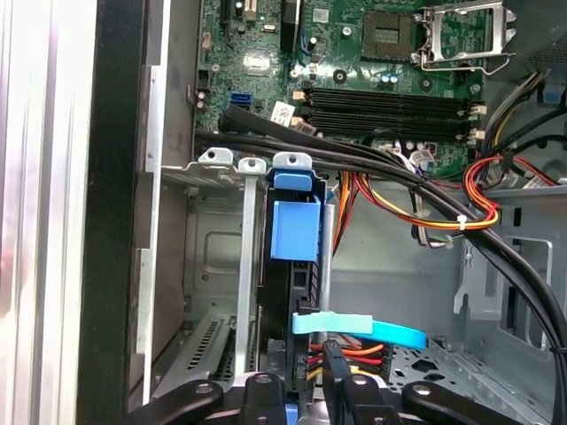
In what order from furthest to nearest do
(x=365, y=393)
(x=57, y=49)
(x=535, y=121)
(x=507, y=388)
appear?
(x=57, y=49)
(x=535, y=121)
(x=507, y=388)
(x=365, y=393)

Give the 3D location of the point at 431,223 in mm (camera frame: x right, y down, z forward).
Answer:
(93, 4, 220)

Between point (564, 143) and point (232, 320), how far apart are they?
13.27 inches

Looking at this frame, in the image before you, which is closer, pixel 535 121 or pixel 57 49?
pixel 535 121

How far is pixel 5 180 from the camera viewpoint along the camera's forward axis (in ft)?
1.004

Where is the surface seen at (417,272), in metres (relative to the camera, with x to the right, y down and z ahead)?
(0.123, 0.051, 0.321)

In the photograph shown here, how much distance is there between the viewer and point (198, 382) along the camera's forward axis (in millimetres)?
111

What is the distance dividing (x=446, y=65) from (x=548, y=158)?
0.129m

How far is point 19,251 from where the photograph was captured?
308 millimetres

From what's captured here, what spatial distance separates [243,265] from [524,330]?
0.899 feet

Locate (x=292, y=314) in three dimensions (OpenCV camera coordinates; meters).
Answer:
(0.004, 0.045, 0.160)

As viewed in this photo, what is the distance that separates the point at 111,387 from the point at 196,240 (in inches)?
6.94

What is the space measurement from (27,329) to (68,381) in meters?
0.059

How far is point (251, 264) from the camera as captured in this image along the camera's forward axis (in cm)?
16.1

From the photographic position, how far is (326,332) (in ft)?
0.546

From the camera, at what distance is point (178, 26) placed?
234 mm

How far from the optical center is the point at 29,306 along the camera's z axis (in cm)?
30.9

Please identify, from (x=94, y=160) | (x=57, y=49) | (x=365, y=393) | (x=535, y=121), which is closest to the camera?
(x=365, y=393)

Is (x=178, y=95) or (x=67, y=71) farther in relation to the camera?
(x=67, y=71)

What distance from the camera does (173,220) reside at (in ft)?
0.859

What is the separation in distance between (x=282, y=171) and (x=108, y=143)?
2.84 inches

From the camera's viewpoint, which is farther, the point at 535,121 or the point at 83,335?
the point at 535,121

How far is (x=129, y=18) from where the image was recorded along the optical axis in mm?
137
